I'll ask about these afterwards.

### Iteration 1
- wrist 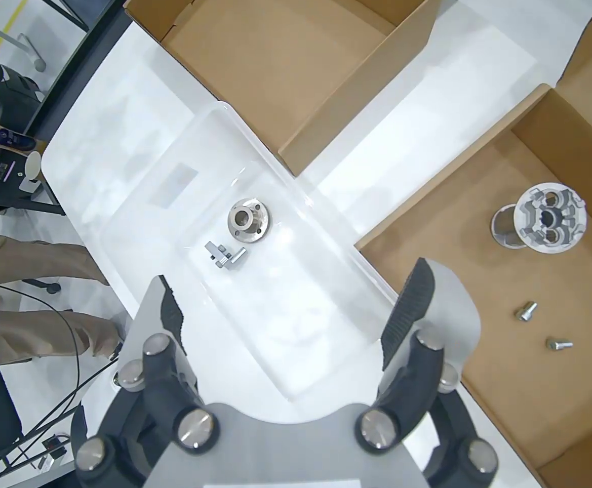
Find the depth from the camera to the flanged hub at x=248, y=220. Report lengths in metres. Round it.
0.29 m

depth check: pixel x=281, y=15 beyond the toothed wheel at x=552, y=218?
yes


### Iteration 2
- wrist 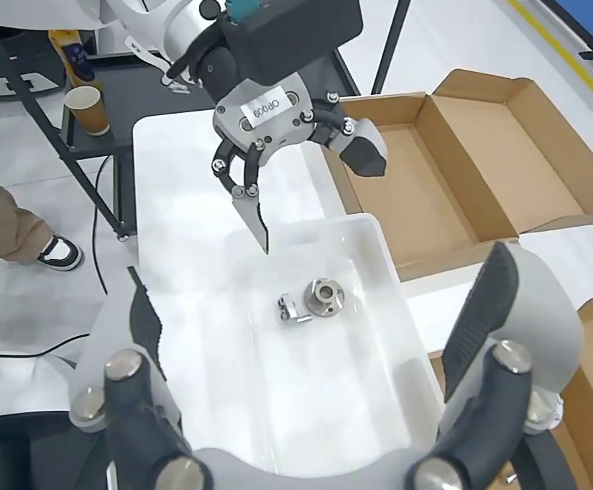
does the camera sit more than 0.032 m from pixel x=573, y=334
yes

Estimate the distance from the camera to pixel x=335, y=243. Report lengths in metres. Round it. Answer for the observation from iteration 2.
0.50 m


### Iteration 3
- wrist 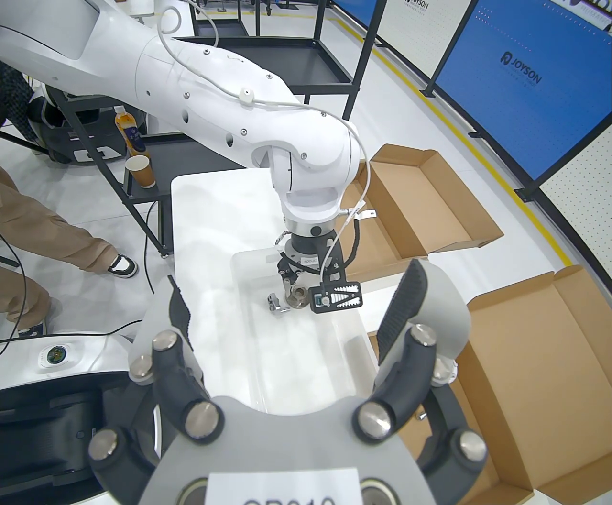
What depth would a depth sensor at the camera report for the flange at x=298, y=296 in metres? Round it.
0.43 m

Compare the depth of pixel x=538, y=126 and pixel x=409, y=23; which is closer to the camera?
pixel x=538, y=126

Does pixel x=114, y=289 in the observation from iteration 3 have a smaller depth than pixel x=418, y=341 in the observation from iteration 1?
no


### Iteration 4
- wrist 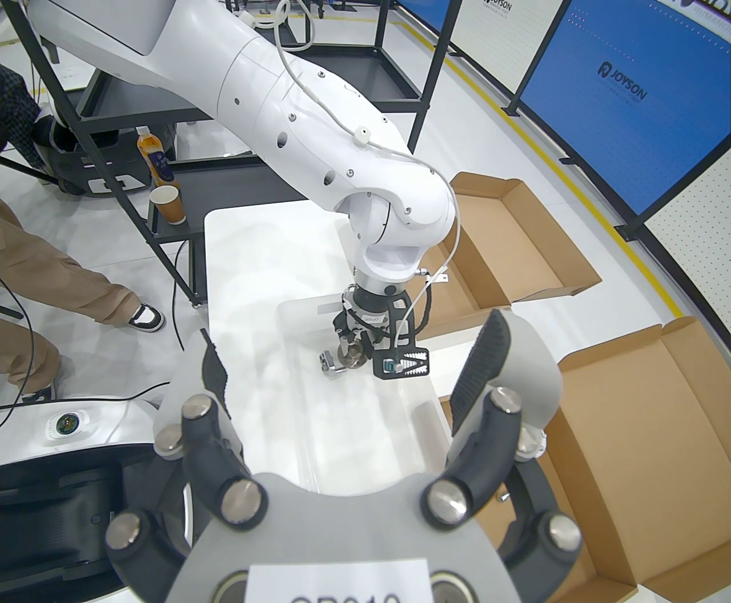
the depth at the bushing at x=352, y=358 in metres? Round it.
0.44 m

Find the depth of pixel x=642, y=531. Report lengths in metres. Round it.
0.32 m

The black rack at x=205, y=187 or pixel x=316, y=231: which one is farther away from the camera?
the black rack at x=205, y=187

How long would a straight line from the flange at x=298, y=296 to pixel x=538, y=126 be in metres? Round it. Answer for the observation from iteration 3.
2.09 m

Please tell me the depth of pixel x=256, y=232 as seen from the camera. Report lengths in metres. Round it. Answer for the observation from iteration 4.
0.56 m

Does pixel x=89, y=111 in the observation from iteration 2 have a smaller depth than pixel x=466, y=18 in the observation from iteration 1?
no

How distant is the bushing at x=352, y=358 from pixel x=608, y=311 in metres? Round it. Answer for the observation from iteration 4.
1.47 m

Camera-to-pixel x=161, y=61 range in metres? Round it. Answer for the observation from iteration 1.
0.36 m

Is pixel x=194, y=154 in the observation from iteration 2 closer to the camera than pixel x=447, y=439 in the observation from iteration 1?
no

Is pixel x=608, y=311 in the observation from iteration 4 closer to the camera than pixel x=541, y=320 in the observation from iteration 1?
no

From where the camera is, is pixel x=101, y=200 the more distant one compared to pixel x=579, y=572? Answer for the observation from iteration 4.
yes

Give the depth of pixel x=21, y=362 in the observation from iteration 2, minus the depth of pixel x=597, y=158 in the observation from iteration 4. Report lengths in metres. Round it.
-0.98 m

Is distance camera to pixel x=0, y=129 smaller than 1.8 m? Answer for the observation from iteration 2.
yes

